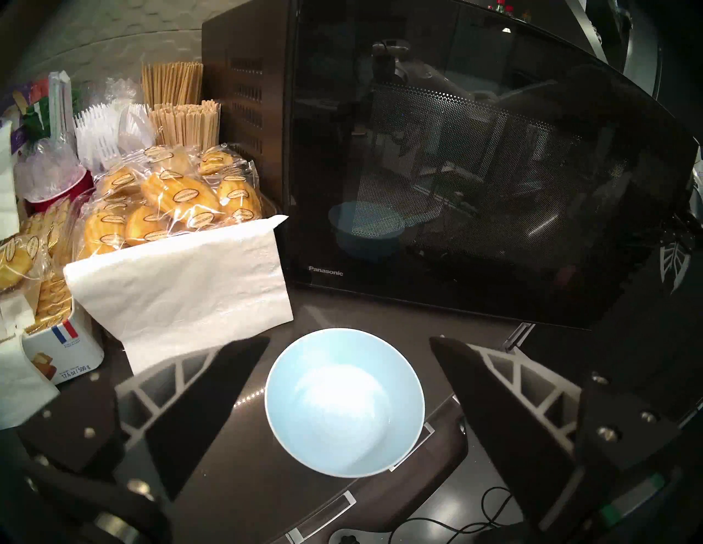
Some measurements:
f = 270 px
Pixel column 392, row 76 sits 20 centimetres from the camera.
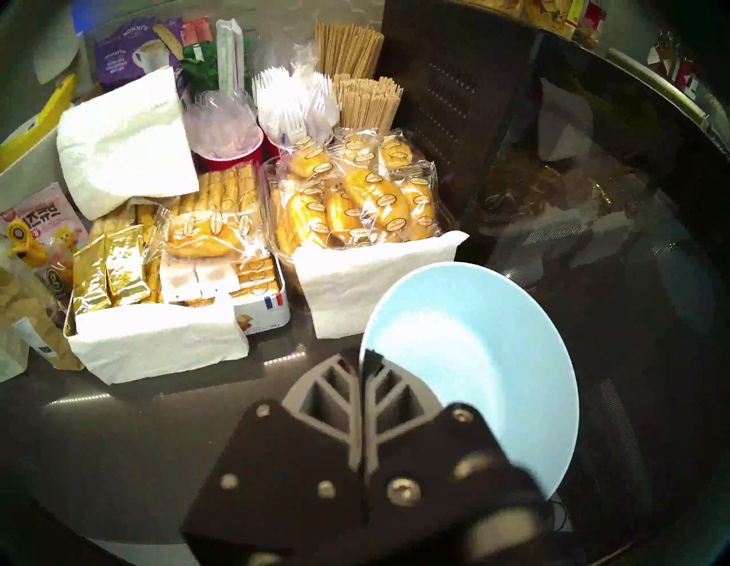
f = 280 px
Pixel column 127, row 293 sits 25 centimetres from the camera.
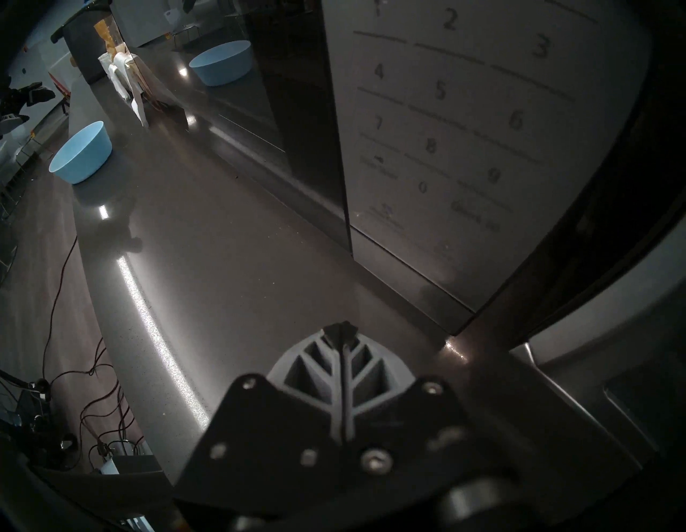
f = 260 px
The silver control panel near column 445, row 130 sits 7 centimetres from the camera.
